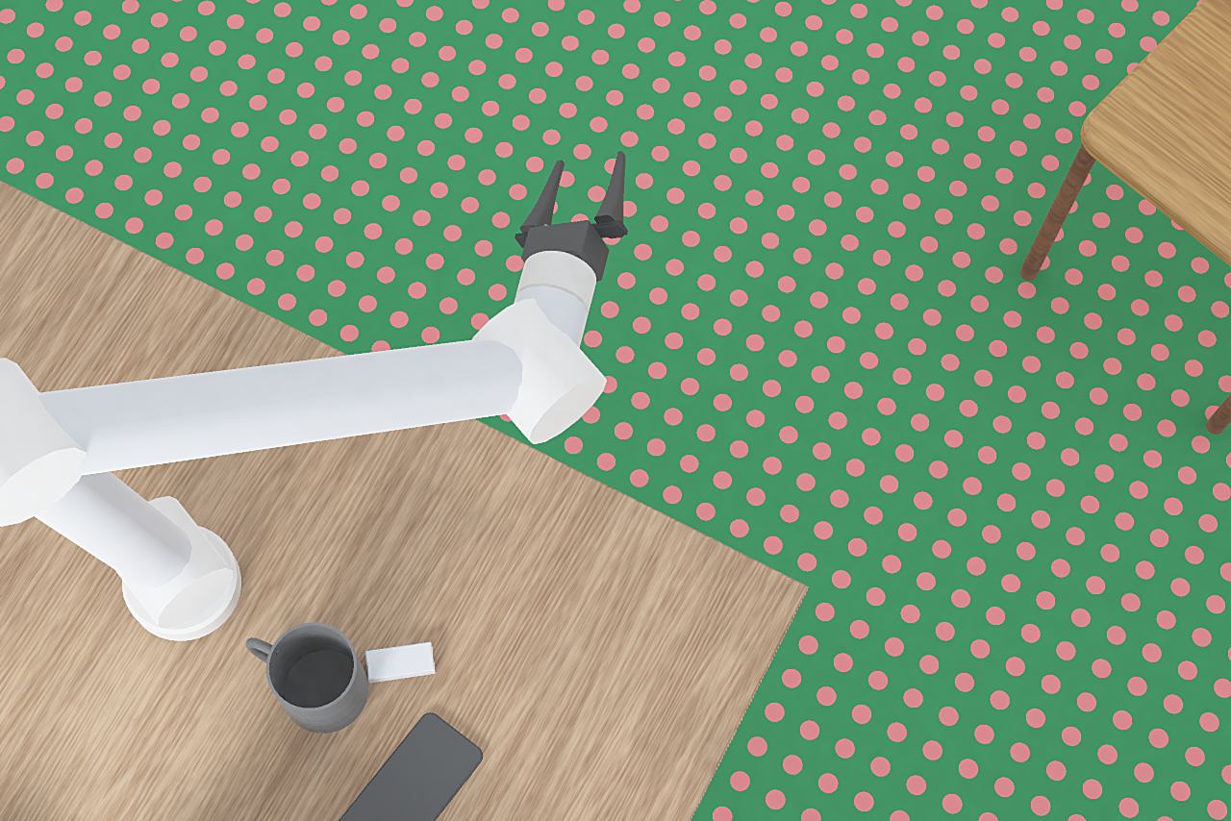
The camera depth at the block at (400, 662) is 197 cm.
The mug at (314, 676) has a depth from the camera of 198 cm.
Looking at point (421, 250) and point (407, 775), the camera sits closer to point (407, 775).
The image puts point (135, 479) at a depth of 206 cm.
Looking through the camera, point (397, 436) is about 208 cm away.
